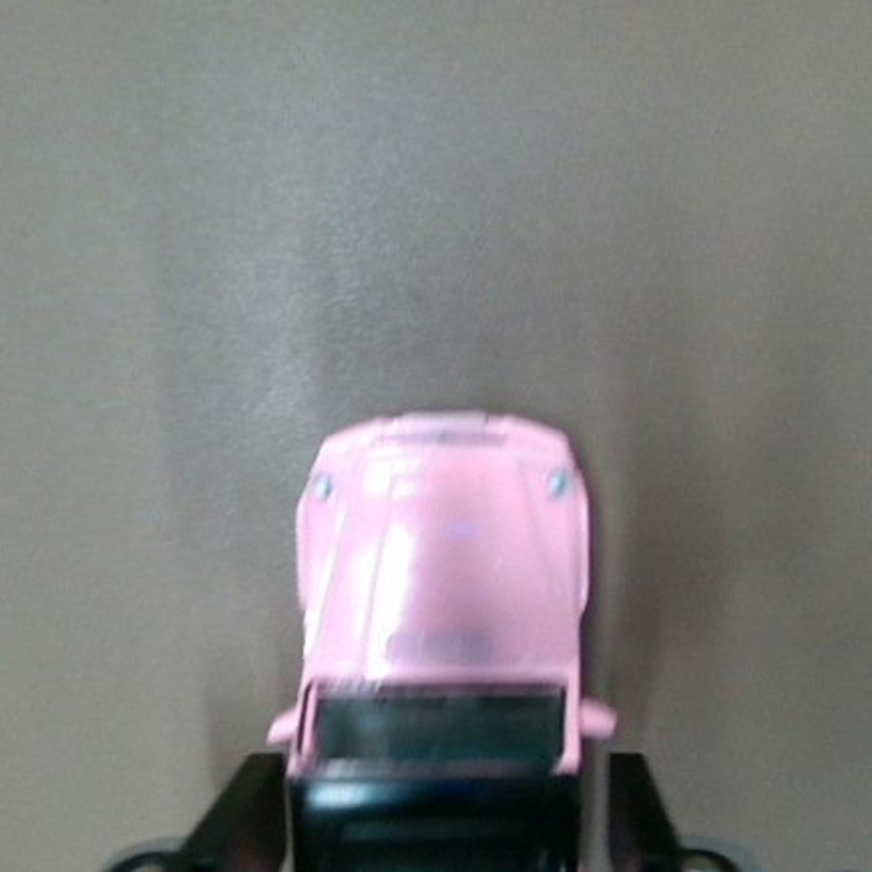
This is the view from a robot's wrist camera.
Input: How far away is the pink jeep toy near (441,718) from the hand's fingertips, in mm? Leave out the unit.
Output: 39
